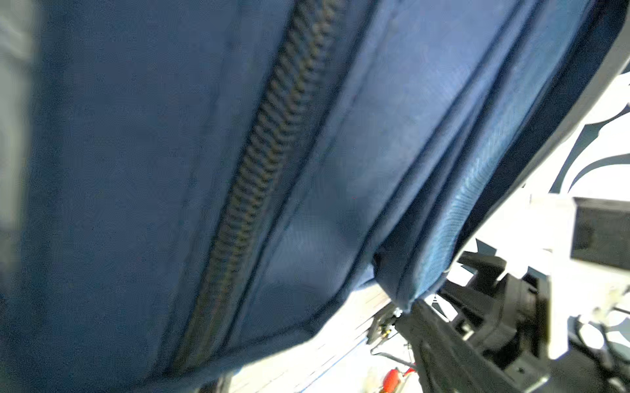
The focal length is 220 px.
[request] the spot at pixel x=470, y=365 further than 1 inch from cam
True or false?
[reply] True
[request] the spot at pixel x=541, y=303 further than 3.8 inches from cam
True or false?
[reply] True
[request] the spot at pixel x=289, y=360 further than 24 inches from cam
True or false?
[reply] False
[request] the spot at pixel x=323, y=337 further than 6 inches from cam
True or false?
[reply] True
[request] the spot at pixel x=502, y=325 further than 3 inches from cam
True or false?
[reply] True
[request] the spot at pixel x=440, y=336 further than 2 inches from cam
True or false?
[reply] True
